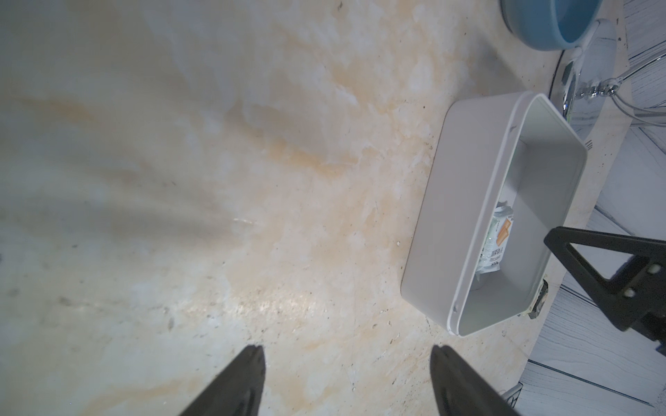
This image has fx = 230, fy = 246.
What's the approach-axis offset to the box near (458, 216) from the fingertips (centimeters)? Round it. 10
What would it take, sideways and vertically, for the arm to point at the box near (458, 216) (centimeters)? Round it. Use signs: + is right and down. (9, -1)
